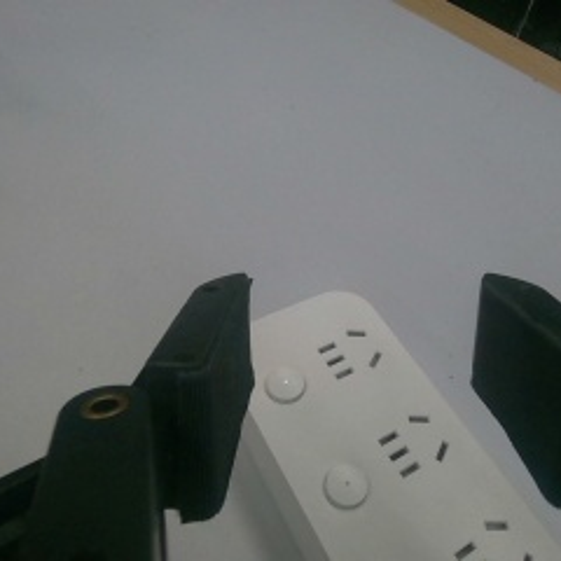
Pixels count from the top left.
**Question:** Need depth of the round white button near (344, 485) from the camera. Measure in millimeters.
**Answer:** Maybe 167mm.

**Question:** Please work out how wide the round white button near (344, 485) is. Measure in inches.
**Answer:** Looks like 0.5in.

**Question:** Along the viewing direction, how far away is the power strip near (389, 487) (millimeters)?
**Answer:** Estimated at 169mm.

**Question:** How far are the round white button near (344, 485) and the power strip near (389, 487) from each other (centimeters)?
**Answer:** Close to 1.5cm.

